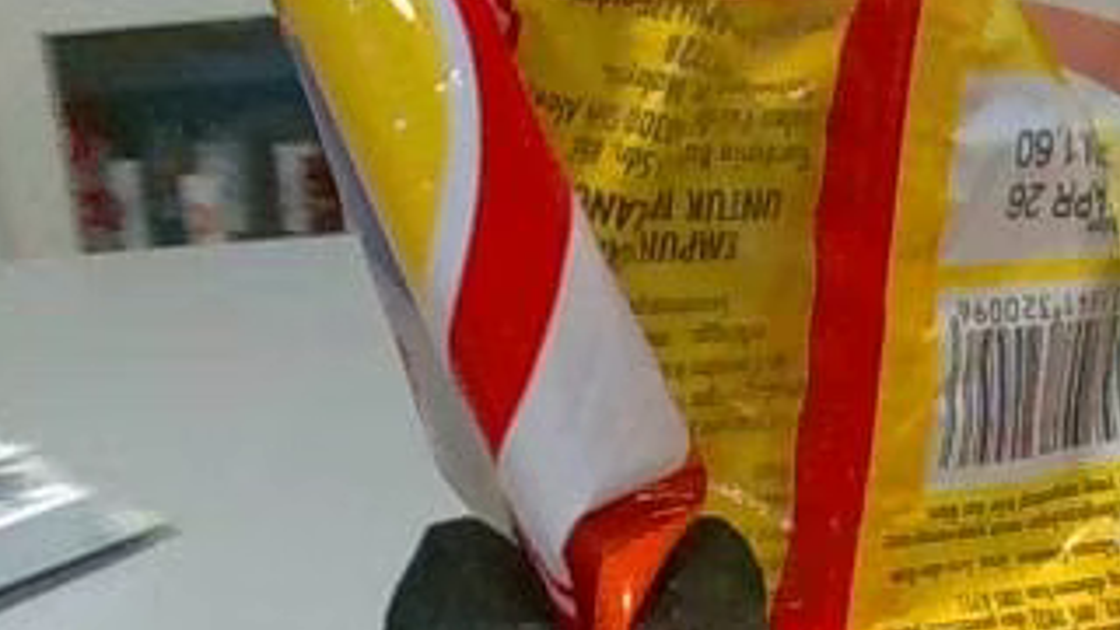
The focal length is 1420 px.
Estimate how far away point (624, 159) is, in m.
0.12
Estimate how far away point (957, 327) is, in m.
0.13
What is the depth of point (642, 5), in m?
0.11
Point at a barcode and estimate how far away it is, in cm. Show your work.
Position in the image: (1034, 386)
Edge pixels: (1035, 323), (1041, 456)
Size in pixels = √((1041 − 1035)² + (456 − 323)²) = 133 px
True size ≈ 1.3 cm
Distance from the camera = focal length × true size ÷ size in pixels = 1420 × 1.3 ÷ 133 = 13.9 cm
